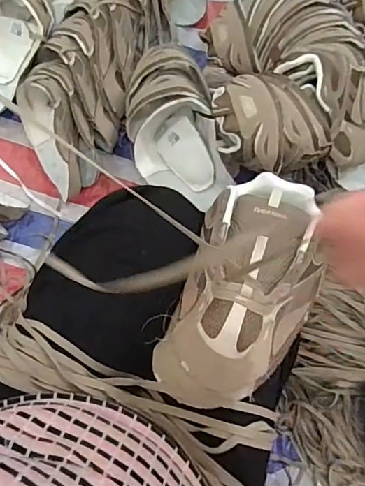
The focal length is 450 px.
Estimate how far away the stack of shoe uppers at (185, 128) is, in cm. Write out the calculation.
Edges: (159, 45), (204, 212)
True size ≈ 30.7 cm
Apparent size = √((204 − 159)² + (212 − 45)²) = 173 px
Distance = focal length × true size / apparent size = 450 × 30.7 / 173 = 79.9 cm
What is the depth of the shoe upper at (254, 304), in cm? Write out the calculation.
Edges: (286, 180), (200, 407)
True size ≈ 24.4 cm
Apparent size = √((286 − 200)² + (407 − 180)²) = 243 px
Distance = focal length × true size / apparent size = 450 × 24.4 / 243 = 45.2 cm
